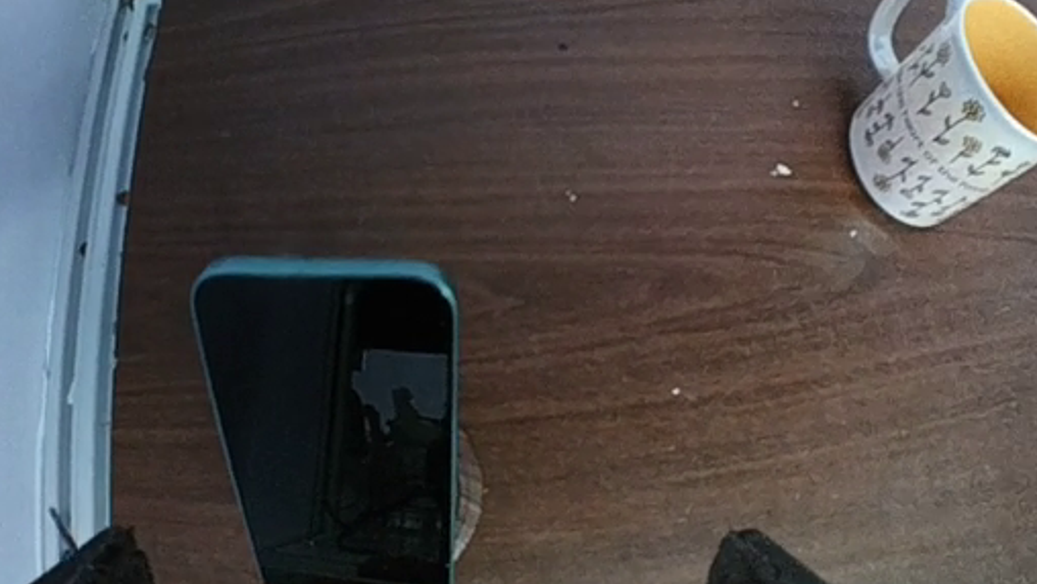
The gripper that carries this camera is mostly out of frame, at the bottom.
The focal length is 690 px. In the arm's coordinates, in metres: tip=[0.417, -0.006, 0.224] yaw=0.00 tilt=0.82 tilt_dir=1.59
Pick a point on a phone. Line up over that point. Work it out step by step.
Phone: pixel (331, 427)
Spot straight below the gripper: (435, 535)
Offset right in the picture ≈ -0.030 m
Offset up in the picture ≈ 0.032 m
Picture right, in the arm's axes = (cos(yaw), sin(yaw)) = (cos(0.00), sin(0.00)) = (1.000, 0.000)
Picture up, in the arm's axes = (-sin(yaw), cos(yaw)) = (0.000, 1.000)
Move = offset right * picture right + offset up * picture up = -0.030 * (1.000, 0.000) + 0.032 * (0.000, 1.000) = (-0.030, 0.032) m
Target = tip + move = (0.417, -0.006) + (-0.030, 0.032) = (0.387, 0.026) m
Distance to move = sqrt((-0.030)^2 + 0.032^2) = 0.044 m
Lined up to begin with (within 0.02 m)? 0.044 >= 0.02, so no
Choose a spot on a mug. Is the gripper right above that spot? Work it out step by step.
Mug: pixel (952, 111)
Spot straight below the gripper: (435, 535)
Offset right in the picture ≈ 0.245 m
Offset up in the picture ≈ 0.164 m
Picture right, in the arm's axes = (cos(yaw), sin(yaw)) = (cos(0.00), sin(0.00)) = (1.000, 0.000)
Picture up, in the arm's axes = (-sin(yaw), cos(yaw)) = (0.000, 1.000)
Move = offset right * picture right + offset up * picture up = 0.245 * (1.000, 0.000) + 0.164 * (0.000, 1.000) = (0.245, 0.164) m
Target = tip + move = (0.417, -0.006) + (0.245, 0.164) = (0.662, 0.158) m
Distance to move = sqrt(0.245^2 + 0.164^2) = 0.295 m
Lined up (within 0.02 m)? 0.295 >= 0.02, so no
